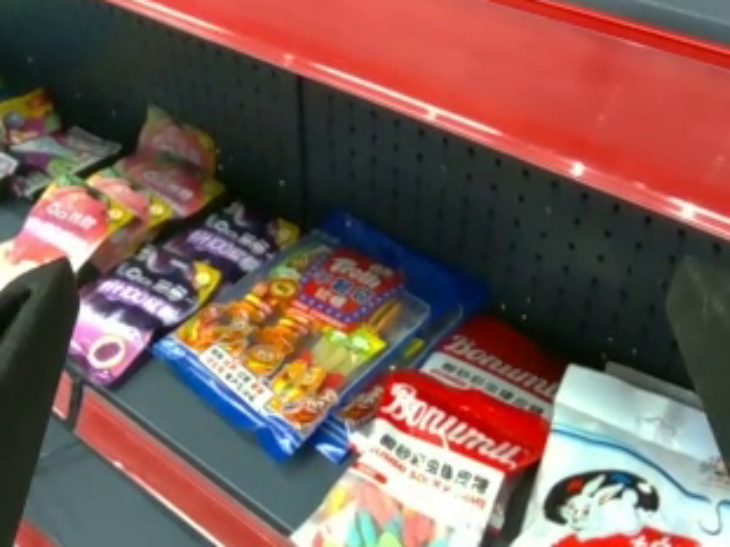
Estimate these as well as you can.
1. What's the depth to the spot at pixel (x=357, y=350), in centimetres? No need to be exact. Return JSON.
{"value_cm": 63}
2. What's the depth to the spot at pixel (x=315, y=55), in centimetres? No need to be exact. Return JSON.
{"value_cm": 24}
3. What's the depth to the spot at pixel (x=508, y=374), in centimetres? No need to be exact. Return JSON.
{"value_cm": 64}
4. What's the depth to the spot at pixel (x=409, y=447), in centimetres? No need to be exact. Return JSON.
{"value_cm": 55}
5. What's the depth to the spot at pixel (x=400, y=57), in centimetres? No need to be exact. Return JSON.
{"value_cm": 23}
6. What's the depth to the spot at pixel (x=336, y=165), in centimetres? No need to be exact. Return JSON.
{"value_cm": 75}
